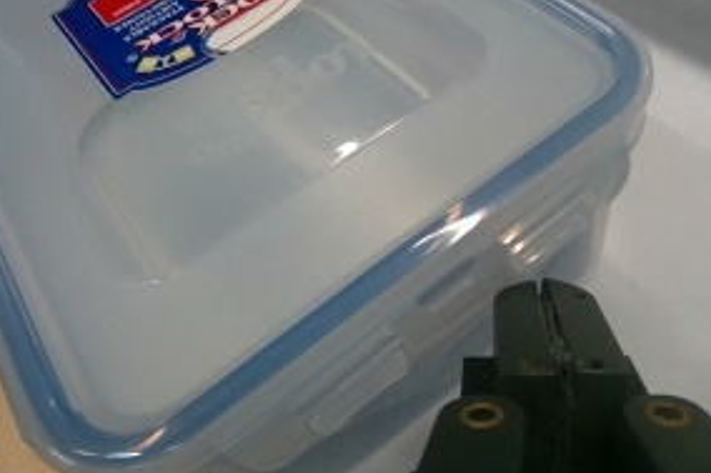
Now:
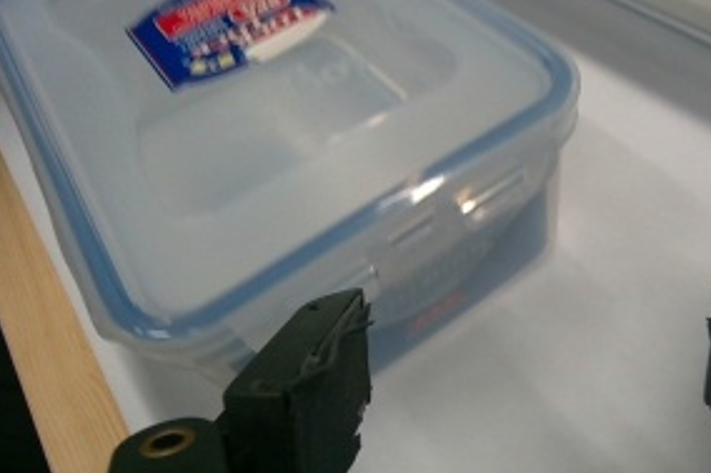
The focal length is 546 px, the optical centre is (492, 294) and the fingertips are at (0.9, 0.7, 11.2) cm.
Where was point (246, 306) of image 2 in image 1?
[233, 408]
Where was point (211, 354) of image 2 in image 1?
[191, 472]
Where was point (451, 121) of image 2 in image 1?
[488, 124]
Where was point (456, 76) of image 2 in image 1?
[490, 64]
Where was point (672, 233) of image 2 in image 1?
out of view
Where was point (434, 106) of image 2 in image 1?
[465, 107]
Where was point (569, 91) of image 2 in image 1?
[639, 81]
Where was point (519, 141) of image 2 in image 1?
[581, 153]
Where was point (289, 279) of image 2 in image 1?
[290, 363]
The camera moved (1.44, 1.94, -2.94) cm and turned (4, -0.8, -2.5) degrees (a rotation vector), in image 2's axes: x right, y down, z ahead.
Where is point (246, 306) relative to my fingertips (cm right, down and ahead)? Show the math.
In image 1: (233, 408)
Lens distortion: small
Without the rotation = (233, 408) rotated by (-4, 0.8, 2.5) degrees = (233, 436)
Disparity in y = 436 − 306 = 130 px
Pixels from centre = 436 − 294 = 142 px
Depth = (focal length × move down − pixels from centre × move ahead) ÷ disparity = (546 × 1.94 − 142 × (-2.94)) ÷ 130 = (1059.24 − (-417.48)) ÷ 130 = 1476.72 ÷ 130 = 11.4 cm
Right of the camera = (x − centre x) × depth ÷ focal length = (246 − 492) × 11.4 ÷ 546 = -5.1 cm
Down from the camera = (y − centre y) × depth ÷ focal length = (306 − 294) × 11.4 ÷ 546 = 0.3 cm
From the fingertips = (right, down, depth) − fingertips = (-5.1, 0.3, 11.4) − (0.9, 0.7, 11.2) = (-6.0, -0.4, 0.2) cm
Would the fingertips close on that exact spot? no
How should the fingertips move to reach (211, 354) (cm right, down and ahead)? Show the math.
In image 1: (191, 472)
Lens distortion: small
Without the rotation = (191, 472) rotated by (-4, 0.8, 2.5) degrees = (185, 500)
Disparity in y = 500 − 354 = 146 px
Pixels from centre = 500 − 294 = 206 px
Depth = (focal length × move down − pixels from centre × move ahead) ÷ disparity = (546 × 1.94 − 206 × (-2.94)) ÷ 146 = (1059.24 − (-605.64)) ÷ 146 = 1664.88 ÷ 146 = 11.4 cm
Right of the camera = (x − centre x) × depth ÷ focal length = (211 − 492) × 11.4 ÷ 546 = -5.9 cm
Down from the camera = (y − centre y) × depth ÷ focal length = (354 − 294) × 11.4 ÷ 546 = 1.3 cm
From the fingertips = (right, down, depth) − fingertips = (-5.9, 1.3, 11.4) − (0.9, 0.7, 11.2) = (-6.8, 0.6, 0.2) cm
Would the fingertips close on that exact spot? no
